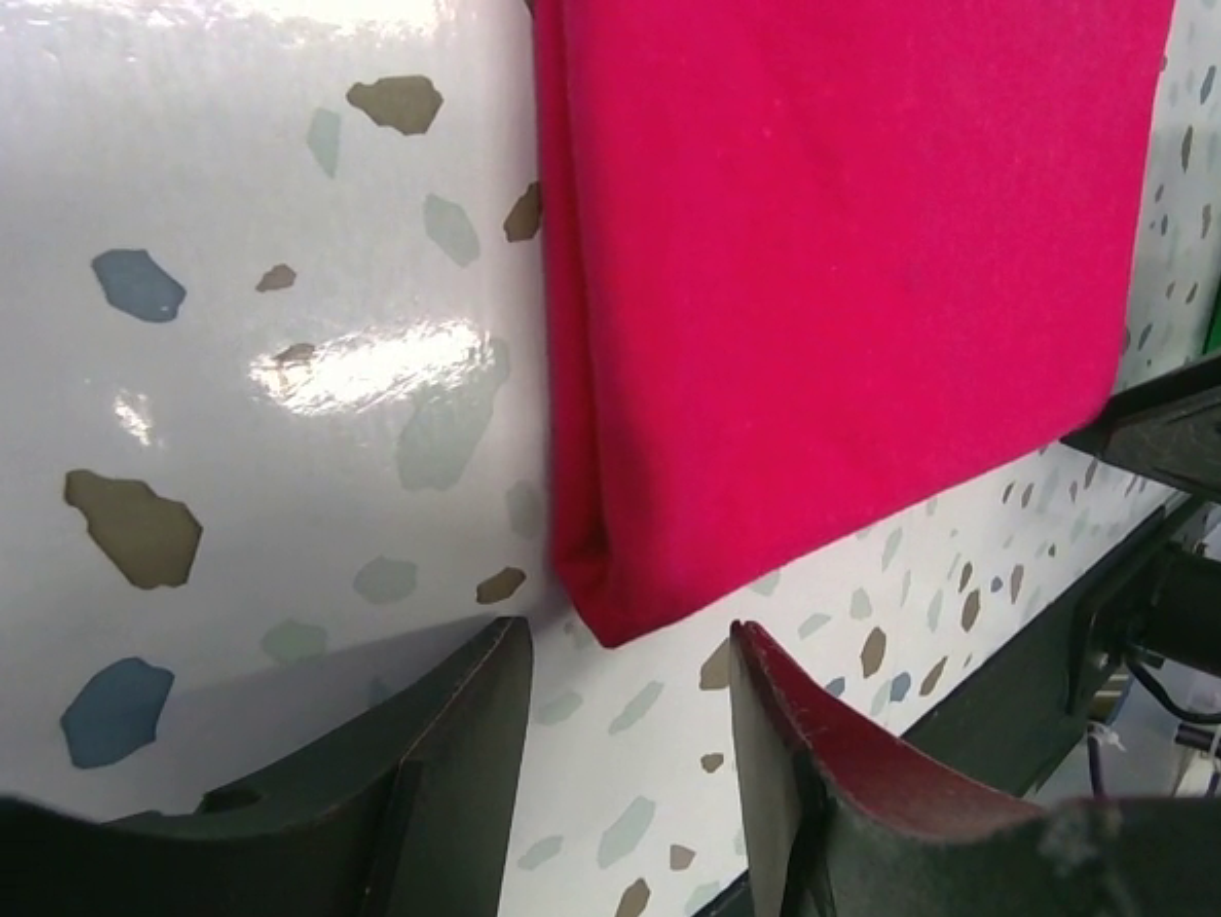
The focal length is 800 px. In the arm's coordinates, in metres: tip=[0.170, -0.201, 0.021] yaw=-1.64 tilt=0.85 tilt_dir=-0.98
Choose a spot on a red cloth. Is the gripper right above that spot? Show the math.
Red cloth: at (837, 225)
Going straight down, the gripper lands at: (618, 627)
Gap right in the picture ~ 0.056 m
Gap up in the picture ~ 0.071 m
Picture right, in the arm's axes = (cos(yaw), sin(yaw)) = (cos(-1.64), sin(-1.64)) = (-0.069, -0.998)
Picture up, in the arm's axes = (-sin(yaw), cos(yaw)) = (0.998, -0.069)
Move = gap right * picture right + gap up * picture up = 0.056 * (-0.069, -0.998) + 0.071 * (0.998, -0.069) = (0.067, -0.061) m
New position = tip + move = (0.170, -0.201) + (0.067, -0.061) = (0.237, -0.262) m
Length of the move = sqrt(0.067**2 + (-0.061)**2) = 0.091 m
Lined up (within 0.02 m)? 0.091 >= 0.02, so no
